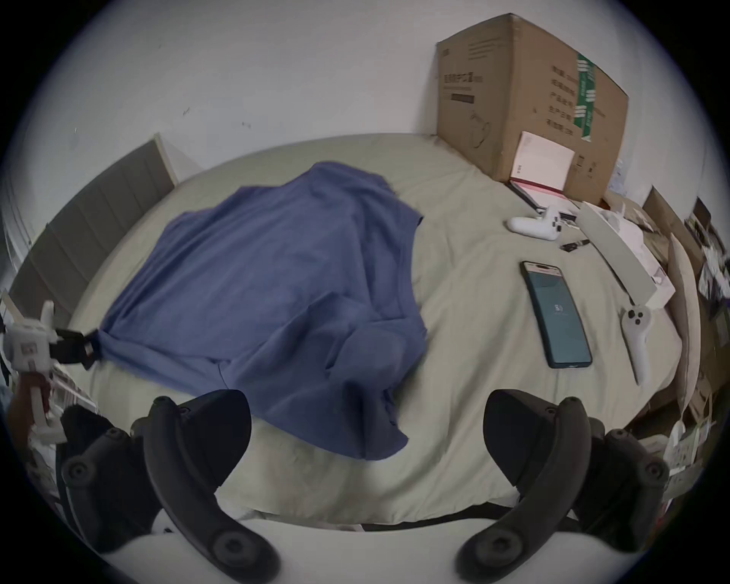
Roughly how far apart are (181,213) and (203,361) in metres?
0.512

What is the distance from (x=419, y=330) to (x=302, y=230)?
0.224 metres

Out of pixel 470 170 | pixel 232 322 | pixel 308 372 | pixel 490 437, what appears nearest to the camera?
pixel 490 437

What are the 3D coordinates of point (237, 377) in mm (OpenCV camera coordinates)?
(-137, 92, 195)

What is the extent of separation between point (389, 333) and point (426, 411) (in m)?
0.080

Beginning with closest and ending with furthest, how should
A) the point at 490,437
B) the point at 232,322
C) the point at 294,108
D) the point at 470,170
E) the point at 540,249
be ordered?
1. the point at 490,437
2. the point at 232,322
3. the point at 540,249
4. the point at 470,170
5. the point at 294,108

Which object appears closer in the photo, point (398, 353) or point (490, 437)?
point (490, 437)

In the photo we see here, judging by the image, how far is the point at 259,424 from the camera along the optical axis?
0.165 m

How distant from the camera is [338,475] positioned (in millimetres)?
129

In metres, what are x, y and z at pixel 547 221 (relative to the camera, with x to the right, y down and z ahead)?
(0.326, -0.126, 0.281)

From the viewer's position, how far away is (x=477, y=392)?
16.4cm

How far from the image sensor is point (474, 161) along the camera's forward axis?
1.781 feet

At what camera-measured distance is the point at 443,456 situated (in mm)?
133

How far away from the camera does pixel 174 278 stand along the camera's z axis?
0.271 meters

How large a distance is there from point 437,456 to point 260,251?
1.070ft

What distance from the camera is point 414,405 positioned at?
0.537 feet

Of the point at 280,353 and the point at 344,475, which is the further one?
the point at 280,353

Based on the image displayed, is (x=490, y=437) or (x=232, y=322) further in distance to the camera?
(x=232, y=322)

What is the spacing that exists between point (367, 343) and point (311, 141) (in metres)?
0.974

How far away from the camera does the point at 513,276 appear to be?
9.75 inches

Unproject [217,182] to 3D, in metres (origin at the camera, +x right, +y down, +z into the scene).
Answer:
(-0.522, -0.389, 0.585)

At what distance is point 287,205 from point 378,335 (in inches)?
11.78

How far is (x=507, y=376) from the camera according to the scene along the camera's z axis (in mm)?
169
